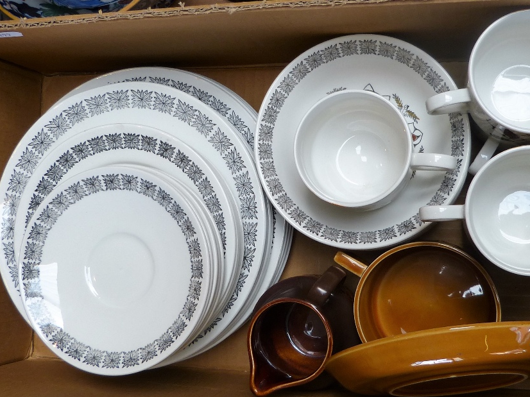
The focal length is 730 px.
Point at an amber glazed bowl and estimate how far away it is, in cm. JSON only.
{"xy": [457, 358], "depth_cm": 48.9}
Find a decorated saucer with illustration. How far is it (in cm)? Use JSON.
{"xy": [389, 83], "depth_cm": 62.5}
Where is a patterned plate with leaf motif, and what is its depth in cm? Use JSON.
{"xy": [245, 131], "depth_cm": 65.6}
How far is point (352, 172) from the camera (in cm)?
63.7
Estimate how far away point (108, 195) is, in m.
0.608
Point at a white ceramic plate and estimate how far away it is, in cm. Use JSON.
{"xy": [152, 115], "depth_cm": 63.5}
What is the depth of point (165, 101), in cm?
63.0
